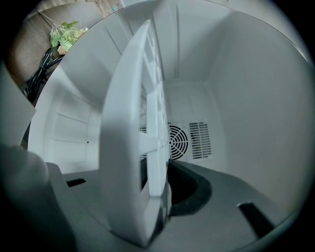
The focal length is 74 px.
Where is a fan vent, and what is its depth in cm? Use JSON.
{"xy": [178, 139], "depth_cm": 16.1}
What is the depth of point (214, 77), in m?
0.140
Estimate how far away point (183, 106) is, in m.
0.183
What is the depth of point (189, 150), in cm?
15.7
